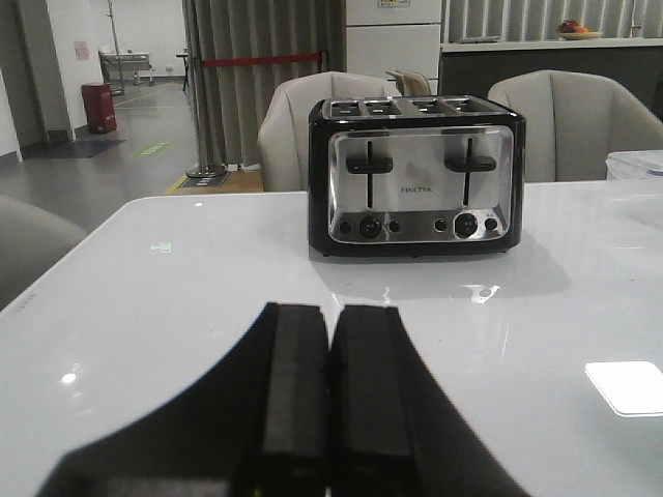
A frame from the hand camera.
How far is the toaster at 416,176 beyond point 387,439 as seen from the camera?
531 millimeters
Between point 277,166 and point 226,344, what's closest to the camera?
point 226,344
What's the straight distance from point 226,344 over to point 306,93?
1145 millimeters
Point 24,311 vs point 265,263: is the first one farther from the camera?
no
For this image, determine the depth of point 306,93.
1504 millimeters
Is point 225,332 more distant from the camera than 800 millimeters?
no
